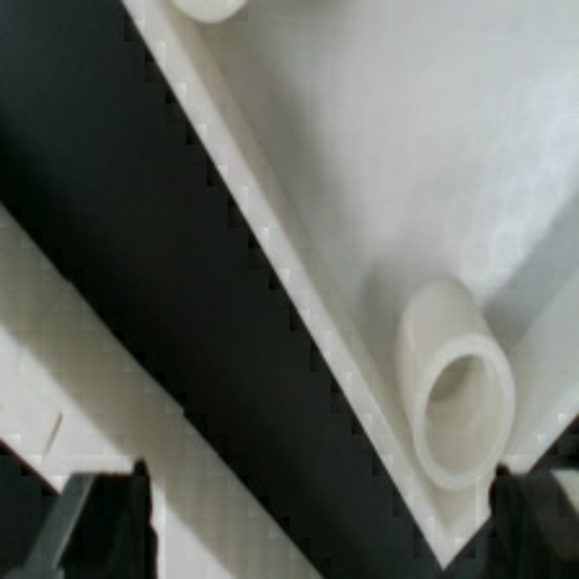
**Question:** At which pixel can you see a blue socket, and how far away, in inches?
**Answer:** I can't answer that: there isn't a blue socket in the photo.

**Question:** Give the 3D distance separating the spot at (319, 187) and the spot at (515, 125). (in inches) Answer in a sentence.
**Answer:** It's about 3 in.

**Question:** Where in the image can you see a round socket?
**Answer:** (461, 389)

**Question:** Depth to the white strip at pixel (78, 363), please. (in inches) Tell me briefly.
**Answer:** 5 in, roughly.

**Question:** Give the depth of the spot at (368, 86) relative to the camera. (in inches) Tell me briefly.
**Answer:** About 5 in.

